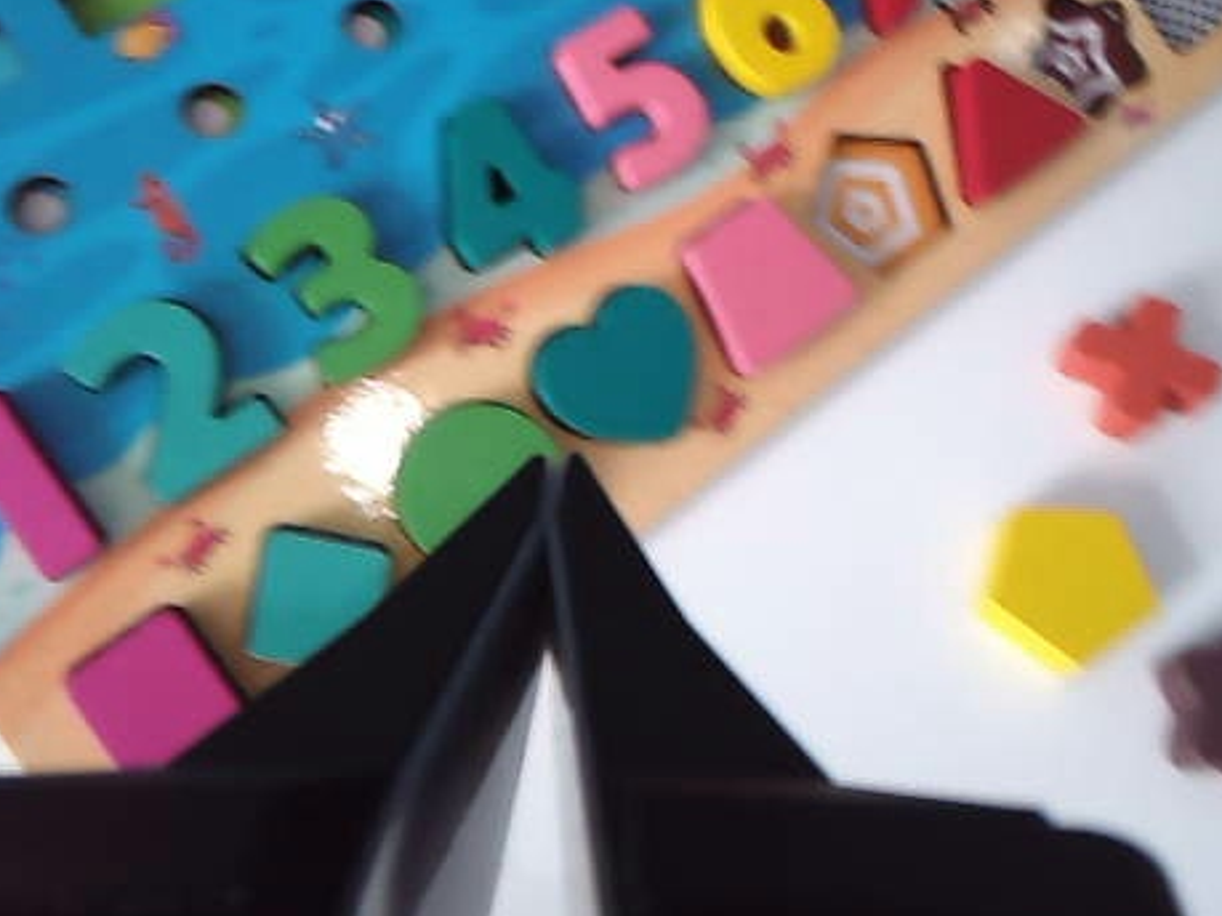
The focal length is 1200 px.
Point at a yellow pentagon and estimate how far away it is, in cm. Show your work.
Position in the image: (1066, 589)
Endpoints: (997, 630), (1125, 530)
Size in pixels = sqrt((1125 - 997)^2 + (630 - 530)^2) = 162 px
Real size: about 3.3 cm
Depth = focal length * real size / size in pixels = 1200 * 3.3 / 162 = 24.4 cm
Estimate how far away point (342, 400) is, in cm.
23.5
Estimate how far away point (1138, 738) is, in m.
0.239
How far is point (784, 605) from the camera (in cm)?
24.0
